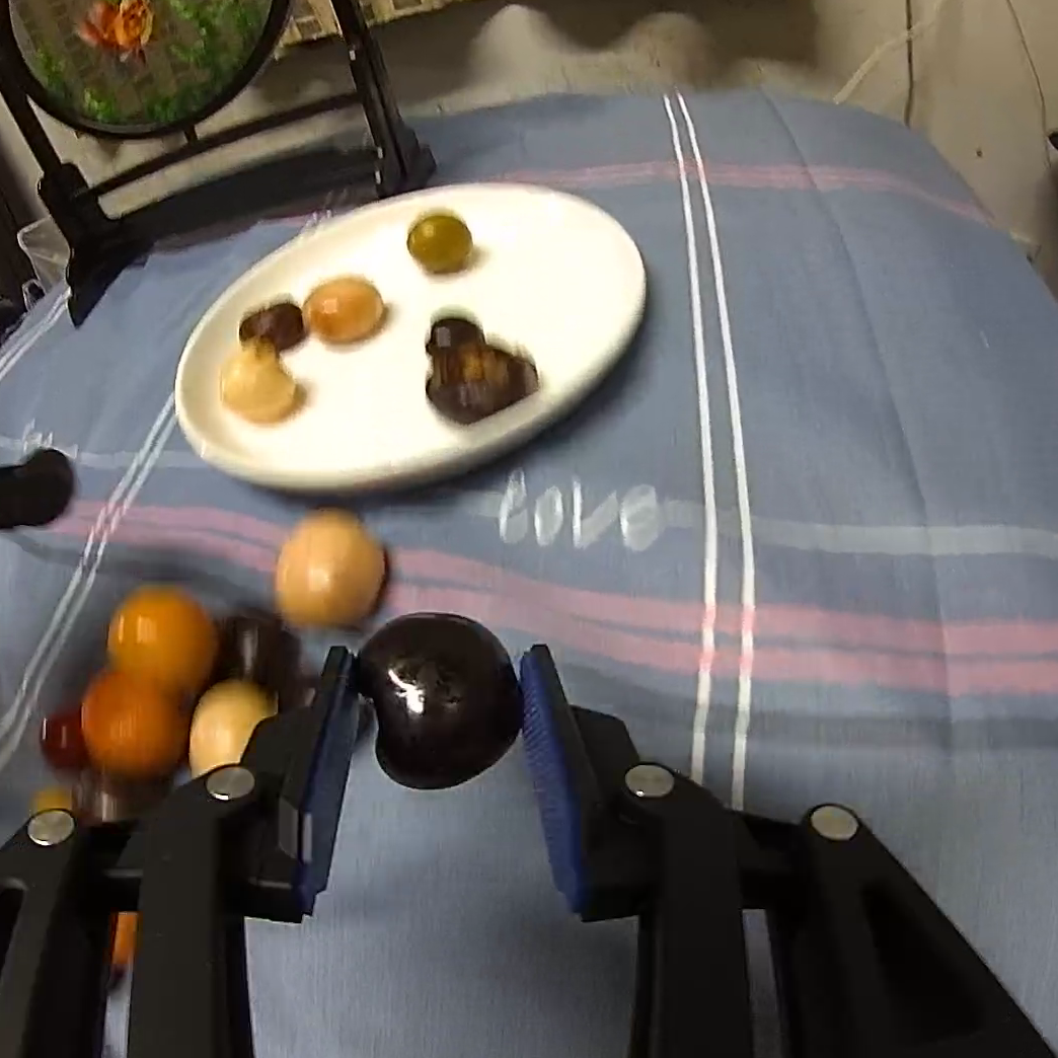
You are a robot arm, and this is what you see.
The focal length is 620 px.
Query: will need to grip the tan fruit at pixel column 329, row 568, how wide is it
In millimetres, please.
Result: Approximately 44mm.
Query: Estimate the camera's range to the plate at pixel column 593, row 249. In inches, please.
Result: It's 12.2in away.
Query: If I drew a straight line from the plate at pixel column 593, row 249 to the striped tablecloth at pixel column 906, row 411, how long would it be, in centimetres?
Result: Close to 18.3cm.
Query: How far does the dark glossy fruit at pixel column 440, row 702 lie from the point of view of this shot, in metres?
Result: It's 0.115m away.
